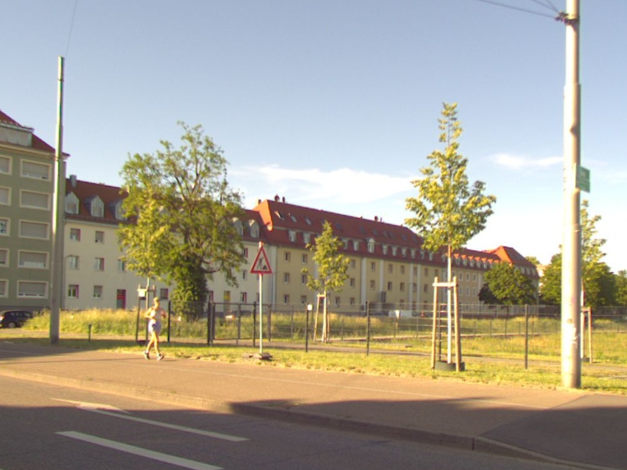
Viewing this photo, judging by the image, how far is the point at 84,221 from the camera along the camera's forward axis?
2795 inches

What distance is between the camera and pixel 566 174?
39.0 ft

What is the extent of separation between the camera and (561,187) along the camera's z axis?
11731 mm

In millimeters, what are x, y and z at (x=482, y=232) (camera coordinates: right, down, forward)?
(3758, -54, 14895)

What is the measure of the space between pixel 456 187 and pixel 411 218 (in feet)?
3.92

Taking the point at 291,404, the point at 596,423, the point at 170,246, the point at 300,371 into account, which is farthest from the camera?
the point at 170,246

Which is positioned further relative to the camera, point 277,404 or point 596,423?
point 277,404

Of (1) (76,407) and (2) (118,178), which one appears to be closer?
(1) (76,407)

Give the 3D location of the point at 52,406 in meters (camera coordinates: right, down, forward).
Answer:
(-4.74, 3.03, 11.75)

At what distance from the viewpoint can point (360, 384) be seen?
45.1 feet

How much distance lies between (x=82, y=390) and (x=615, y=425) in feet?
32.9

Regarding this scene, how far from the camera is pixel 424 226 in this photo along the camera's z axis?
1538 centimetres

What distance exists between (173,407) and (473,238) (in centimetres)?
757

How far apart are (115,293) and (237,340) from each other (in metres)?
42.1

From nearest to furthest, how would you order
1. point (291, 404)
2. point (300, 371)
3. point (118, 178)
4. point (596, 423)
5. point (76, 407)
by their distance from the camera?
point (596, 423) → point (291, 404) → point (76, 407) → point (300, 371) → point (118, 178)

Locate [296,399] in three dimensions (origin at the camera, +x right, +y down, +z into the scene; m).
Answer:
(-0.31, 2.86, 11.62)

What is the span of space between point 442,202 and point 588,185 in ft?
11.7

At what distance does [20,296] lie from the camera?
211 feet

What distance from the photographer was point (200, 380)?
1466cm

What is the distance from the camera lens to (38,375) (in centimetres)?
1622

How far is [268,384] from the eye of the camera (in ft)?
45.9

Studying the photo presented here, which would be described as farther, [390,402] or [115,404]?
[115,404]

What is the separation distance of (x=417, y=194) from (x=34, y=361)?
12.8 m
